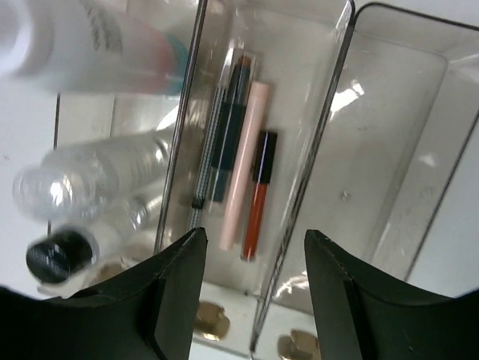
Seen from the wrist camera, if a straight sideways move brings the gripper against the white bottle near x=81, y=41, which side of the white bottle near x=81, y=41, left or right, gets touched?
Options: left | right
right
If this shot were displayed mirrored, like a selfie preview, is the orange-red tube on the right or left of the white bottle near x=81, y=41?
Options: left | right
left
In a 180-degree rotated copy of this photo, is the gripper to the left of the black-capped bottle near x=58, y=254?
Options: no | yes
yes
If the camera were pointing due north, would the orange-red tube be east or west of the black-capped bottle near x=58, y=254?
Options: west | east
east
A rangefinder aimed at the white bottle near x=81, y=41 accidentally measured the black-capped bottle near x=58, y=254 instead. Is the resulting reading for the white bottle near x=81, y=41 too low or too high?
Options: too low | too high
too high
